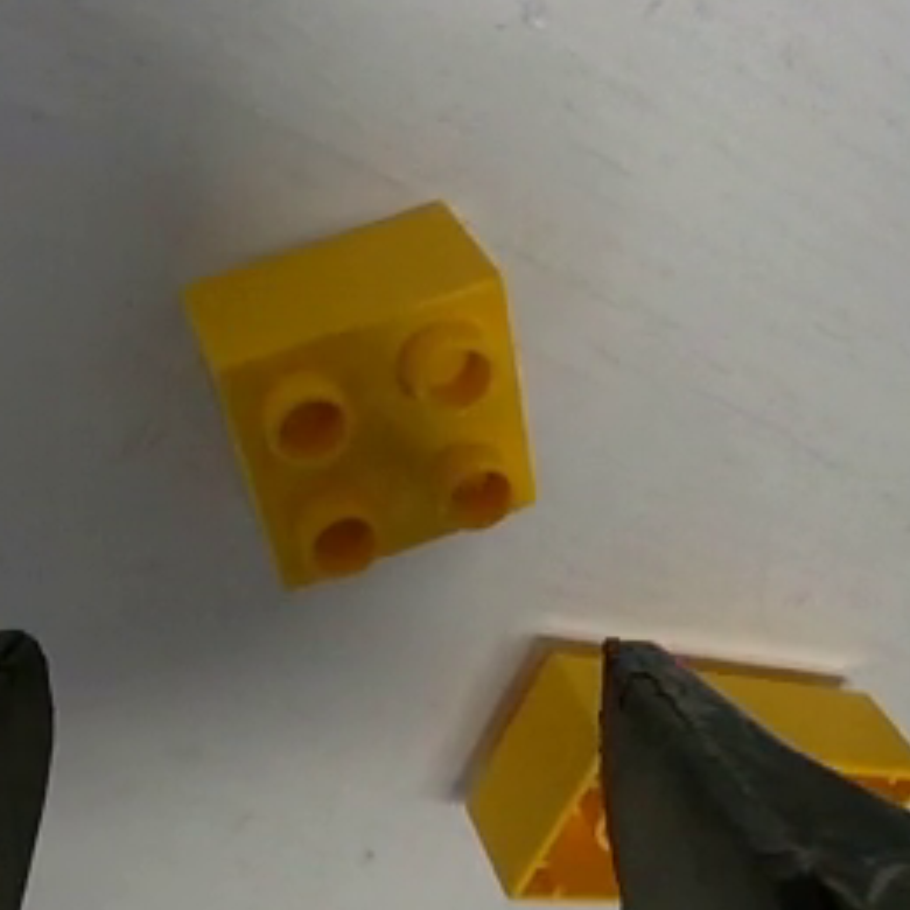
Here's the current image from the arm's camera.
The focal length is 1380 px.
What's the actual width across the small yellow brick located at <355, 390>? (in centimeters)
Around 3.1 cm across.

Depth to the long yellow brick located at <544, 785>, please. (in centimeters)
Close to 19.3 cm.

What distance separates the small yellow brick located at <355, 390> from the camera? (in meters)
I'd say 0.144 m.

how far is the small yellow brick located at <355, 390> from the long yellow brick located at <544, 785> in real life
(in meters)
Just about 0.075 m.

